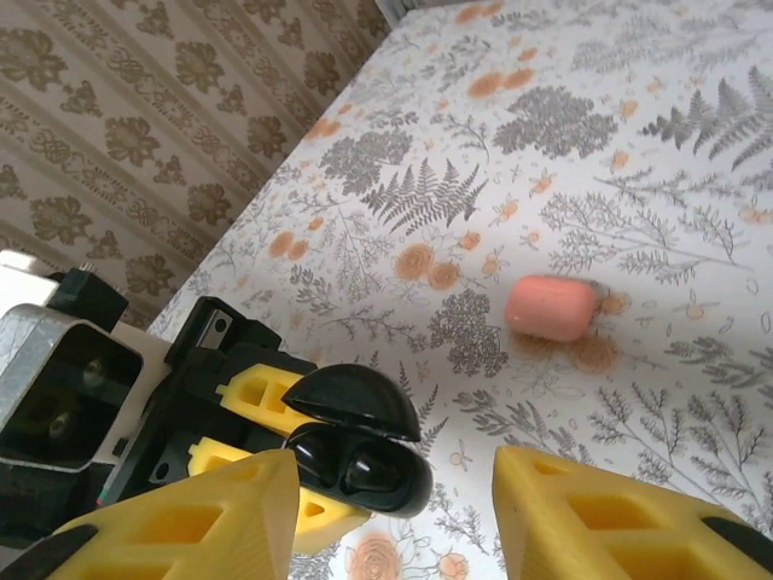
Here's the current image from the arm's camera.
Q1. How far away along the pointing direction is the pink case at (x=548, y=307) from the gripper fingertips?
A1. 0.216 meters

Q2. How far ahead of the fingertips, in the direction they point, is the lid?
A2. 0.042 meters

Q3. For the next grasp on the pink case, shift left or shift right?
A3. right

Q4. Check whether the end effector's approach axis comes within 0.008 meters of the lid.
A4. no

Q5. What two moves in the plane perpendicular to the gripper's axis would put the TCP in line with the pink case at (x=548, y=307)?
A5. 0.109 meters right and 0.075 meters down

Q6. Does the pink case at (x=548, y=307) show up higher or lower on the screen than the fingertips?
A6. higher

